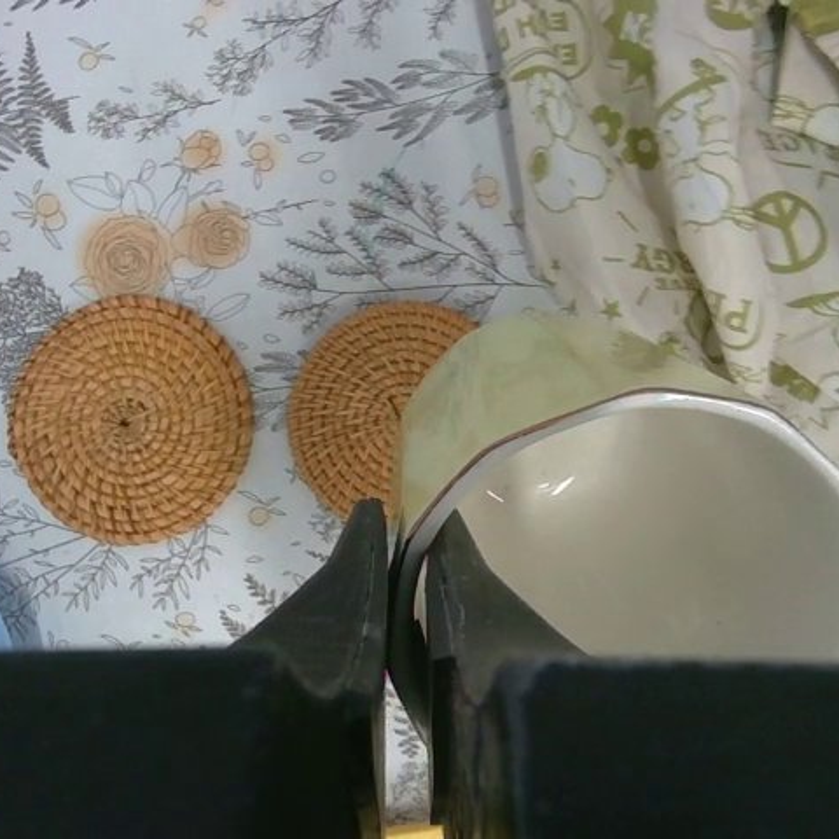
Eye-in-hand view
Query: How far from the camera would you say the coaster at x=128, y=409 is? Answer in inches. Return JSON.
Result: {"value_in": 12.9}
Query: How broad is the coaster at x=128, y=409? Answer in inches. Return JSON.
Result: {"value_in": 4.2}
